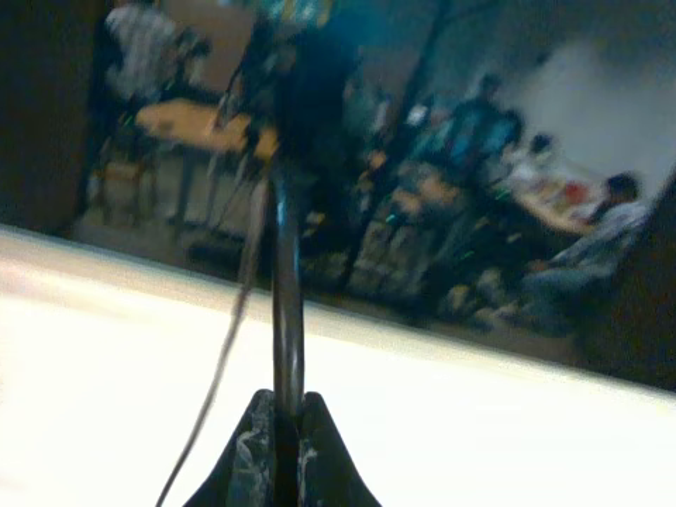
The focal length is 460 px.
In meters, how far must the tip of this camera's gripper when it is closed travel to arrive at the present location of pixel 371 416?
0.341

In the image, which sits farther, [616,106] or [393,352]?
[616,106]

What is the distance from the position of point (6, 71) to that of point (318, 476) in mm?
1096

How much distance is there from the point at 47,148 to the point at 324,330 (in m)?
0.903

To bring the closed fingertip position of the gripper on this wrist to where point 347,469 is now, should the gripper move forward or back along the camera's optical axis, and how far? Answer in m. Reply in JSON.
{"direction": "back", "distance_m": 0.031}

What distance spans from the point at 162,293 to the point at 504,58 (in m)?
1.623

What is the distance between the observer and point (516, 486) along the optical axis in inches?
17.86

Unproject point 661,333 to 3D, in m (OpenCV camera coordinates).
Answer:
(0.736, 0.182, 1.104)

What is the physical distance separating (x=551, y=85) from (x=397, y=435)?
5.434ft

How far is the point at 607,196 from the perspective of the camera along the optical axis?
1.837 metres

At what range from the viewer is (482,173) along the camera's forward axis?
5.735 feet

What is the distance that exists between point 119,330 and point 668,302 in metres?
1.184

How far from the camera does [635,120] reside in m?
1.758

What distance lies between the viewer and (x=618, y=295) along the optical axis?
4.018 feet

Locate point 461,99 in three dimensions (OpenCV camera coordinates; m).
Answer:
(0.437, -0.554, 1.683)

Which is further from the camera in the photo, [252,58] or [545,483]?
[252,58]

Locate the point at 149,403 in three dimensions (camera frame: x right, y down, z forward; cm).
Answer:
(-16.8, 13.4, 39.4)

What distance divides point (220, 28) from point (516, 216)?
1.234 meters

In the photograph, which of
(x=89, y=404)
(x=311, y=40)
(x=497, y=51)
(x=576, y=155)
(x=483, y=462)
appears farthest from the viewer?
(x=576, y=155)

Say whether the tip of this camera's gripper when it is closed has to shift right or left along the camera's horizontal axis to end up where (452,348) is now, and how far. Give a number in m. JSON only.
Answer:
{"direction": "right", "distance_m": 0.119}

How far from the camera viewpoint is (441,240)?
1.684 metres

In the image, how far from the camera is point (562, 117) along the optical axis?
5.730 feet

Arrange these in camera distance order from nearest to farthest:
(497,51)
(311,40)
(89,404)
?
(89,404), (311,40), (497,51)

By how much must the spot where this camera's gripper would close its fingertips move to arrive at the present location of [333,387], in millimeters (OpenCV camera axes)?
(4, 85, 311)

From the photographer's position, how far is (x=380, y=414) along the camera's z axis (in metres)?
0.415

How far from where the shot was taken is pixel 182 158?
1.575 metres

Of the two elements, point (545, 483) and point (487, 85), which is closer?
point (545, 483)
